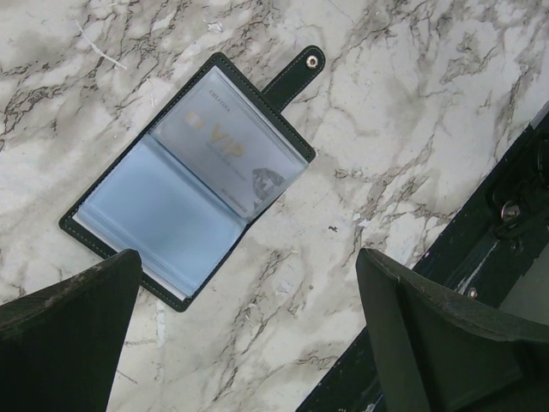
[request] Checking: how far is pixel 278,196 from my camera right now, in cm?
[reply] Depth: 27.4 cm.
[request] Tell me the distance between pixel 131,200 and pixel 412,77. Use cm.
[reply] 27.4 cm or so.
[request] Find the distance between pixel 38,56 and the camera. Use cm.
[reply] 22.6 cm.
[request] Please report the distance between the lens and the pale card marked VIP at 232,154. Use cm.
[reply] 25.9 cm.
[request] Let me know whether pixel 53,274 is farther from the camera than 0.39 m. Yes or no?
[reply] No
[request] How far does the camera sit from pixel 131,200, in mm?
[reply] 241 mm, roughly.
